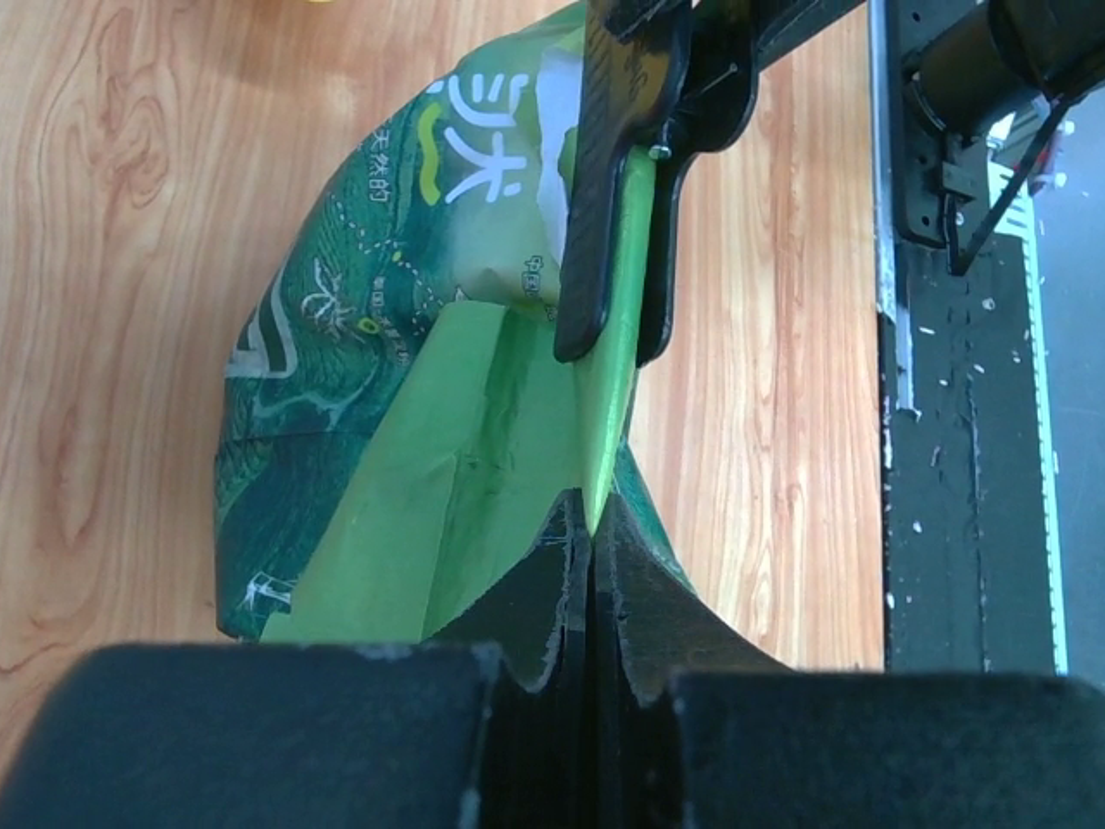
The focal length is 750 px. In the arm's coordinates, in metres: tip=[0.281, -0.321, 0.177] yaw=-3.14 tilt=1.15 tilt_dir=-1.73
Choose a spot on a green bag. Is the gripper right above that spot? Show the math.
Green bag: pixel (415, 430)
Where the gripper would land: (450, 554)
Gap right in the picture ≈ -0.033 m
Gap up in the picture ≈ 0.018 m
Picture right, in the arm's axes = (cos(yaw), sin(yaw)) = (cos(-3.14), sin(-3.14)) = (-1.000, -0.002)
Picture up, in the arm's axes = (-sin(yaw), cos(yaw)) = (0.002, -1.000)
Move = gap right × picture right + gap up × picture up = -0.033 × (-1.000, -0.002) + 0.018 × (0.002, -1.000) = (0.033, -0.018) m
New position = tip + move = (0.281, -0.321) + (0.033, -0.018) = (0.314, -0.339) m
Length of the move = √(0.033² + (-0.018)²) = 0.038 m
Lined up (within 0.02 m)? 0.038 ≥ 0.02, so no
